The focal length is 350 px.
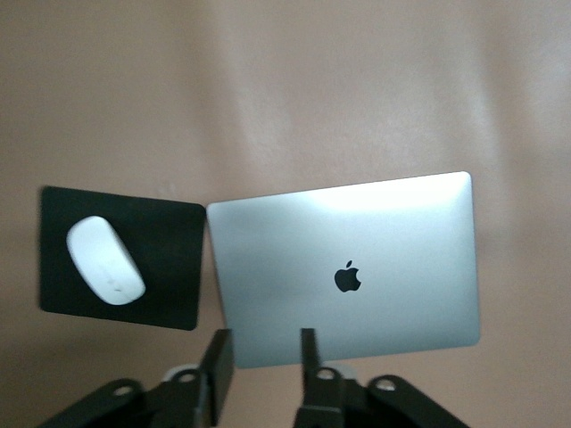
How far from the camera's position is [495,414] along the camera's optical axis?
43.2cm

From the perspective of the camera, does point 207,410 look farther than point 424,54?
No

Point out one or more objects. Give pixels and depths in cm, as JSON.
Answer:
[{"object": "white mouse", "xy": [105, 259], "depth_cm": 40.1}]

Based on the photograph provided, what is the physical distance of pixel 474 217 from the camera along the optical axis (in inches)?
15.71

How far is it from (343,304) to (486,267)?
0.174 meters

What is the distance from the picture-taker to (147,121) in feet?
1.312

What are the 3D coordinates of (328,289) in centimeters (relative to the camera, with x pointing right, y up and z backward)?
(4.8, -8.6, -41.4)

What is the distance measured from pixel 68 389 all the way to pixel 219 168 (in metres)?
0.357

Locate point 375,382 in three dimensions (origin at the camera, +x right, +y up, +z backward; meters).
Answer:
(0.028, -0.053, -0.110)

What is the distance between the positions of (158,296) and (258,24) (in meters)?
0.341

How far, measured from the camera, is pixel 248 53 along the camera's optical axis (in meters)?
0.385

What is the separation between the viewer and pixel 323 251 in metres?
0.408

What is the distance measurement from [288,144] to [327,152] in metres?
0.046

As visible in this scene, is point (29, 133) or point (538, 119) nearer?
point (538, 119)

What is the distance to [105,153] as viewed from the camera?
407 mm

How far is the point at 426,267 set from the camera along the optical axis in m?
0.406

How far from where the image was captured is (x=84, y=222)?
406 millimetres

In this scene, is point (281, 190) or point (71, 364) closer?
point (281, 190)
